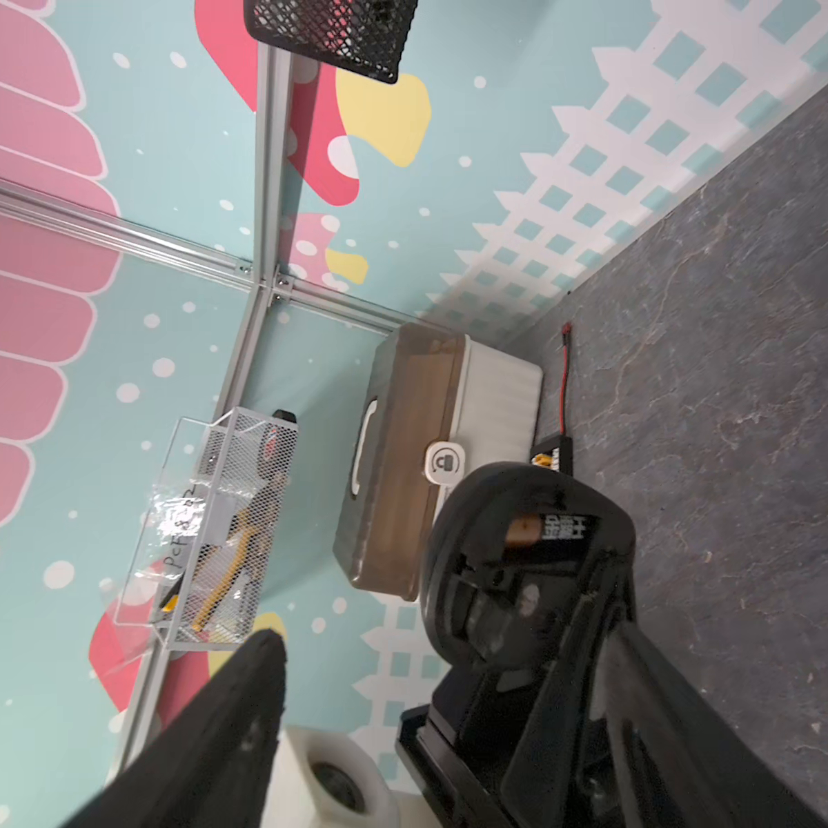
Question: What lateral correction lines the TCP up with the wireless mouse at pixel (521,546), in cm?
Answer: 2.3 cm to the right.

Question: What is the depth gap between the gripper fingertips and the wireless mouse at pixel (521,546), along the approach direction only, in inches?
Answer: 1.7 in.

